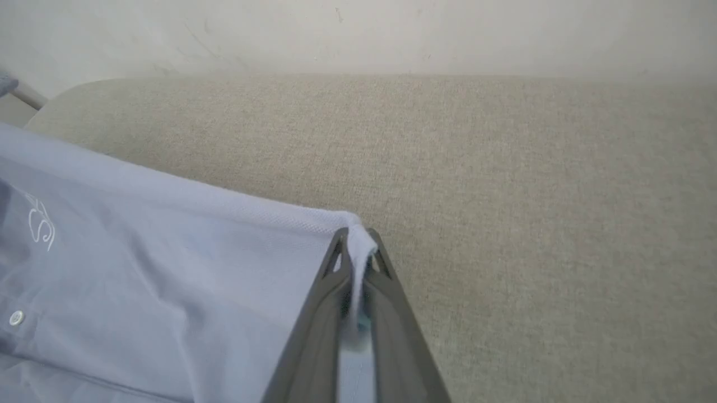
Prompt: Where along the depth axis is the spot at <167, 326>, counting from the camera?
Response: That's 181 mm.

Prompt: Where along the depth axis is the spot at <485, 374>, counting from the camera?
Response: That's 147 mm.

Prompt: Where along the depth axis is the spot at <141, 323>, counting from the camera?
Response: That's 185 mm.

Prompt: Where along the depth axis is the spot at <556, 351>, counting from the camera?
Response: That's 145 mm.

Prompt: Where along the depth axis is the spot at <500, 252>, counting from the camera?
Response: That's 176 mm.

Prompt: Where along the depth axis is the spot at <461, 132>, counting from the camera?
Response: That's 231 mm.

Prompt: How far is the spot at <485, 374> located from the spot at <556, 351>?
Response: approx 40 mm

